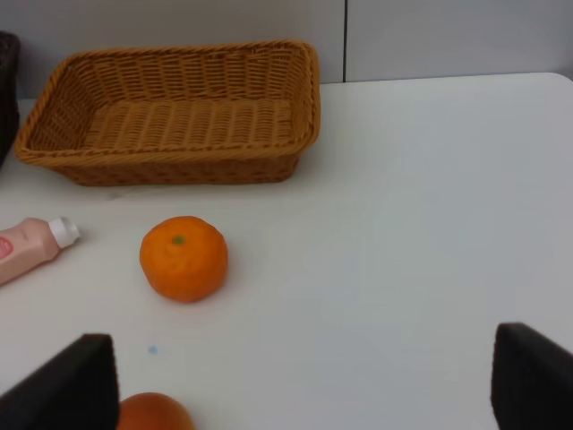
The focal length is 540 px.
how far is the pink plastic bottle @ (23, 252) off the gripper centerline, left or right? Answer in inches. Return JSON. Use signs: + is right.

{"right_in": -9.0}

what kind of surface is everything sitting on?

it's all on a smooth white tabletop.

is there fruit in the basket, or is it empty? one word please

empty

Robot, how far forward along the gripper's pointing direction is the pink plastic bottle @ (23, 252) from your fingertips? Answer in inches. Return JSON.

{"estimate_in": 12.8}

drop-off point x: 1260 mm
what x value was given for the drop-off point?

the drop-off point's x value is 1260 mm.

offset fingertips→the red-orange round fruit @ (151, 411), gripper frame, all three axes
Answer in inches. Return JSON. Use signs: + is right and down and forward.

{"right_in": -3.4, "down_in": 6.5, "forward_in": 6.6}

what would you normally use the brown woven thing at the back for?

holding or storing things

